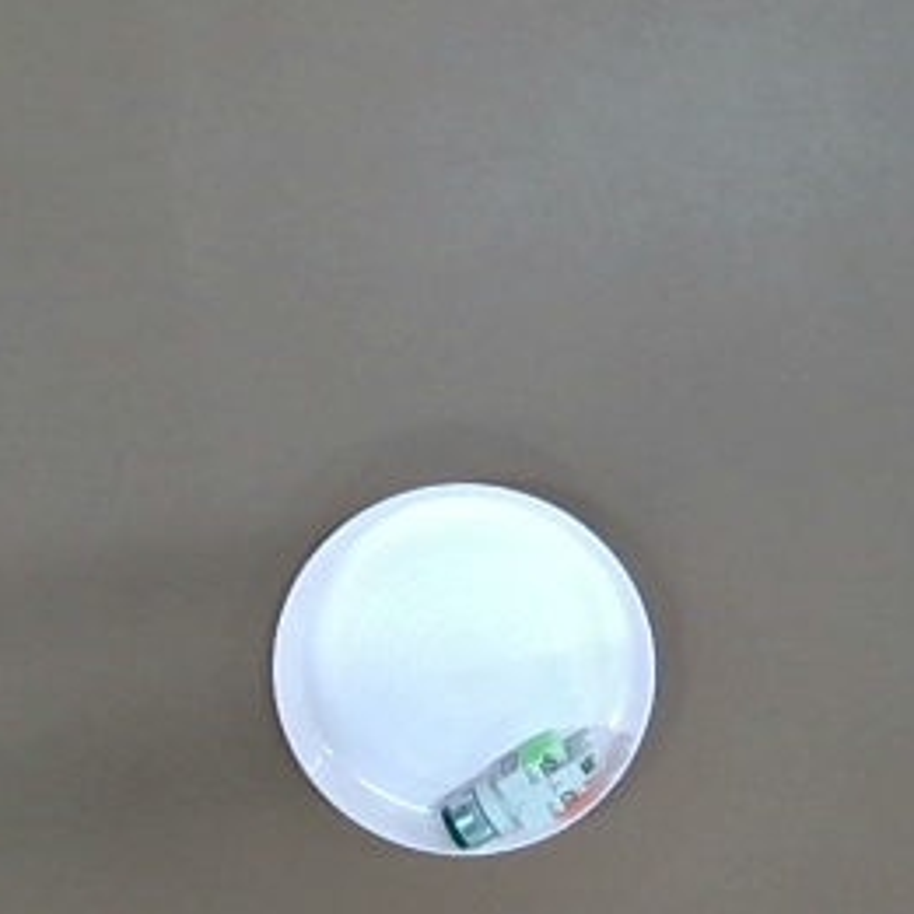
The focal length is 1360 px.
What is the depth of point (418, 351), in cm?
65.5
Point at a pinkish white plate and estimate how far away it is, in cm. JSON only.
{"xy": [421, 628], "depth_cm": 66.4}
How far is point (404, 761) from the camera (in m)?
0.672
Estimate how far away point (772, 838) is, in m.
0.682
